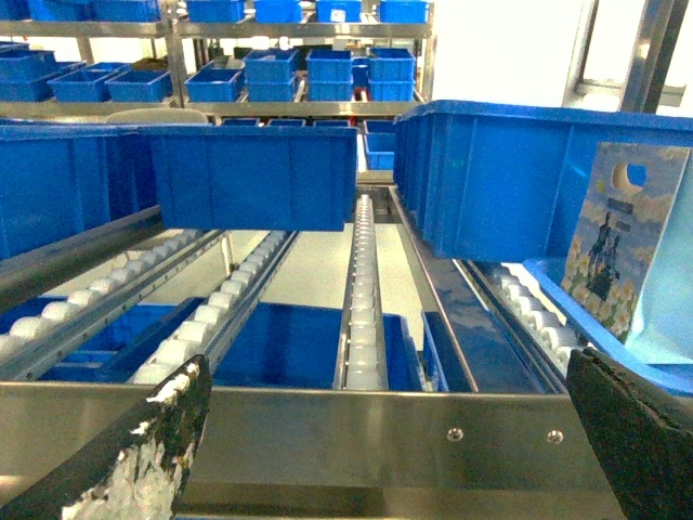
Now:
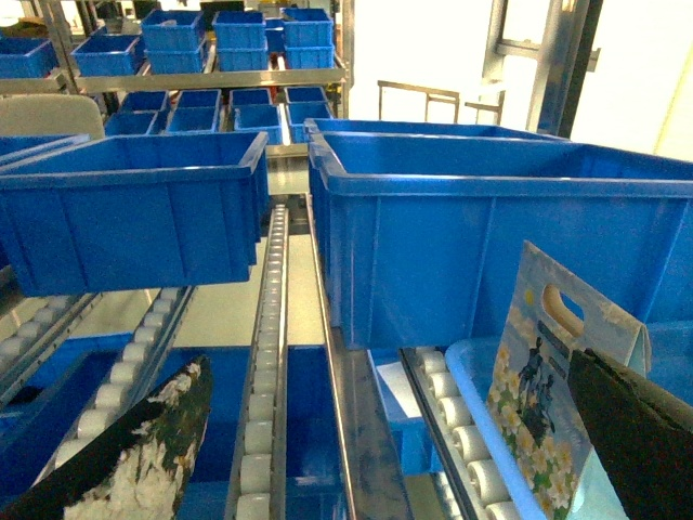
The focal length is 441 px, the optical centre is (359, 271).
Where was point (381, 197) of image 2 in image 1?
[478, 117]
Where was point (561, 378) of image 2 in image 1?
[626, 232]
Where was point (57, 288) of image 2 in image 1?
[191, 222]
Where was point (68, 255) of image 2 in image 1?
[203, 195]
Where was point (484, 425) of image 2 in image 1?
[557, 291]
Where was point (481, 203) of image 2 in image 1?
[560, 132]
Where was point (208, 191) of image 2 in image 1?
[320, 149]
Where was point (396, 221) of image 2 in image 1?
[488, 142]
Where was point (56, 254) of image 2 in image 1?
[194, 193]
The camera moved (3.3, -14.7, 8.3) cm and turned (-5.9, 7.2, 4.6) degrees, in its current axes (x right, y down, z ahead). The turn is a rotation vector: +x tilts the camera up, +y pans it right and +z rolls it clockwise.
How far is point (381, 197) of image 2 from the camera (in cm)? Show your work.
Match in image 1: (478, 117)
Lens distortion: small
With the camera's turn undone = (478, 117) rotated by (5.9, -7.2, -4.6) degrees = (409, 61)
Shift in y = 61 - 197 = -136 px
Pixels from centre = 61 - 271 = -210 px
Depth = (focal length × move down - pixels from centre × move ahead) / shift = (441 × (-14.7) - (-210) × 8.3) / (-136) = (-6482.7 - (-1743)) / (-136) = -4739.7 / (-136) = 34.9 cm
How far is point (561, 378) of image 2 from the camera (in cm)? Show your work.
Match in image 1: (626, 232)
Lens distortion: small
With the camera's turn undone = (626, 232) rotated by (5.9, -7.2, -4.6) degrees = (553, 171)
Shift in y = 171 - 378 = -207 px
Pixels from centre = 171 - 271 = -100 px
Depth = (focal length × move down - pixels from centre × move ahead) / shift = (441 × (-14.7) - (-100) × 8.3) / (-207) = (-6482.7 - (-830)) / (-207) = -5652.7 / (-207) = 27.3 cm
